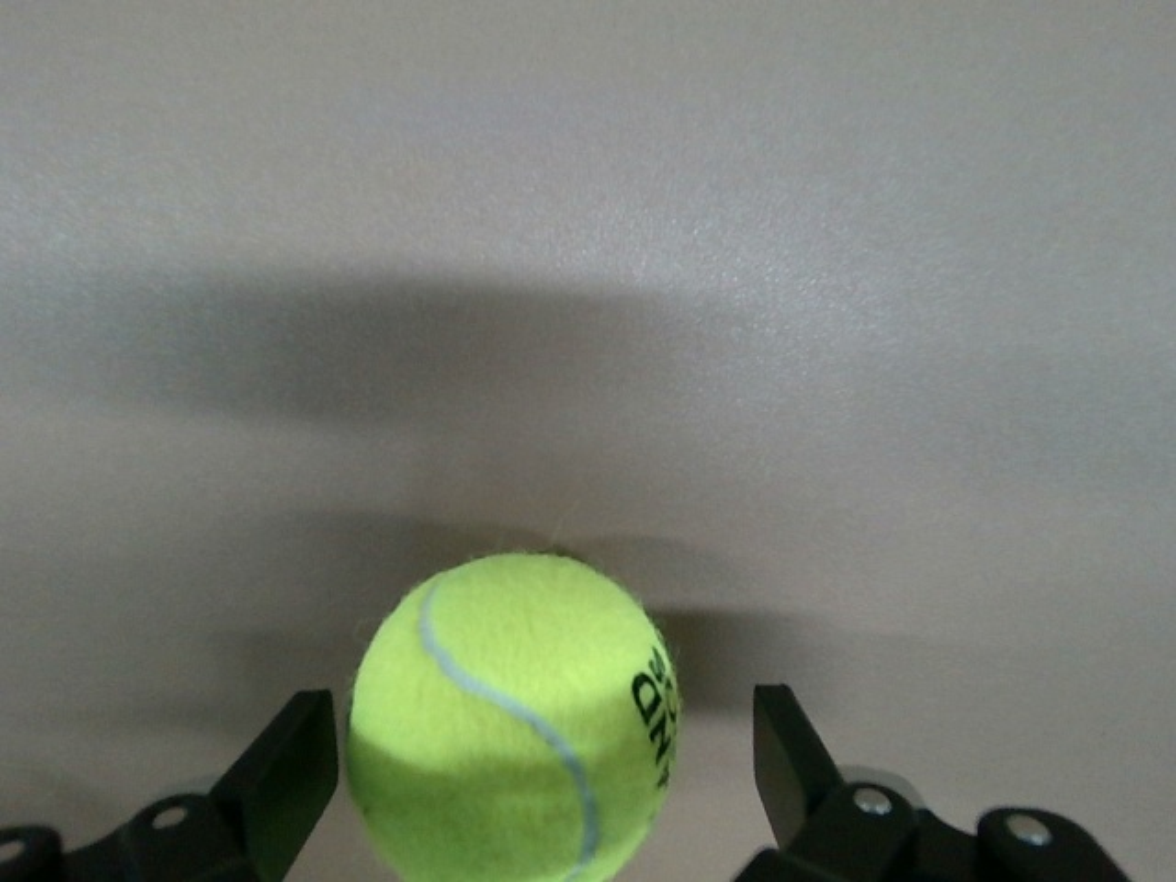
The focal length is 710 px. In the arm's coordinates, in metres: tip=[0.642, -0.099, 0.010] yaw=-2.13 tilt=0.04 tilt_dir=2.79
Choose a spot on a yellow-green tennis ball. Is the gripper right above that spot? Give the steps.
Yellow-green tennis ball: pixel (511, 730)
Spot straight below the gripper: (545, 702)
Gap right in the picture ~ -0.004 m
Gap up in the picture ~ 0.019 m (measured parallel to the ground, though from here the point appears below the landing spot)
Picture right, in the arm's axes = (cos(yaw), sin(yaw)) = (cos(-2.13), sin(-2.13)) = (-0.531, -0.848)
Picture up, in the arm's axes = (-sin(yaw), cos(yaw)) = (0.848, -0.531)
Move = gap right * picture right + gap up * picture up = -0.004 * (-0.531, -0.848) + 0.019 * (0.848, -0.531) = (0.018, -0.007) m
New position = tip + move = (0.642, -0.099) + (0.018, -0.007) = (0.660, -0.106) m
Length of the move = sqrt(0.018**2 + (-0.007)**2) = 0.019 m
Lined up (within 0.02 m)? 0.019 < 0.02, so yes
